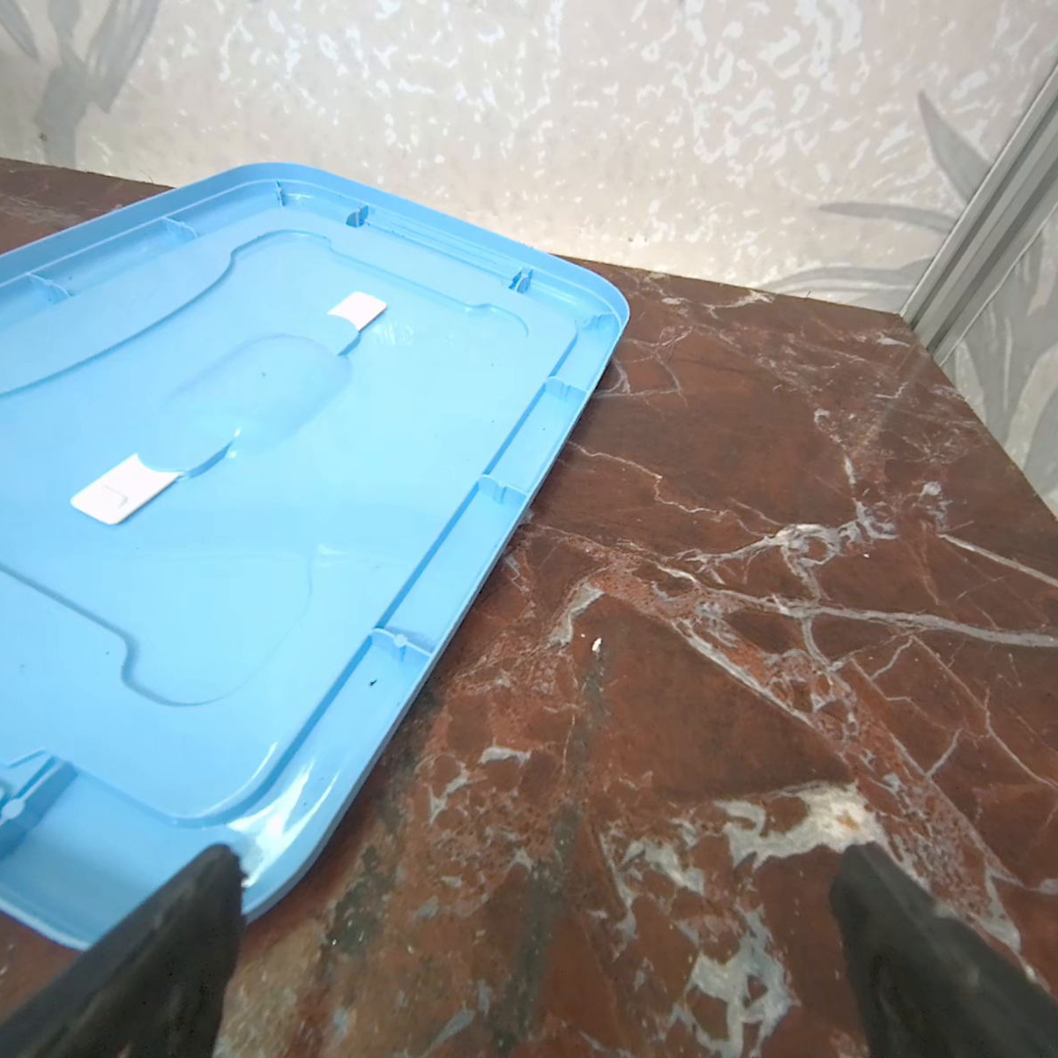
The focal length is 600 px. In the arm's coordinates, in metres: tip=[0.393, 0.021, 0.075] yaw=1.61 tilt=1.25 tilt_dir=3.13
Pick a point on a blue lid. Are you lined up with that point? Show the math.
Blue lid: pixel (115, 509)
Where the gripper would land if lowered straight down: (485, 970)
Offset right in the picture ~ -0.129 m
Offset up in the picture ~ 0.115 m
Picture right, in the arm's axes = (cos(yaw), sin(yaw)) = (cos(1.61), sin(1.61)) = (-0.039, 0.999)
Picture up, in the arm's axes = (-sin(yaw), cos(yaw)) = (-0.999, -0.039)
Move = offset right * picture right + offset up * picture up = -0.129 * (-0.039, 0.999) + 0.115 * (-0.999, -0.039) = (-0.110, -0.133) m
New position = tip + move = (0.393, 0.021) + (-0.110, -0.133) = (0.283, -0.112) m
Distance to move = sqrt((-0.110)**2 + (-0.133)**2) = 0.173 m
Lined up (within 0.02 m)? 0.173 >= 0.02, so no
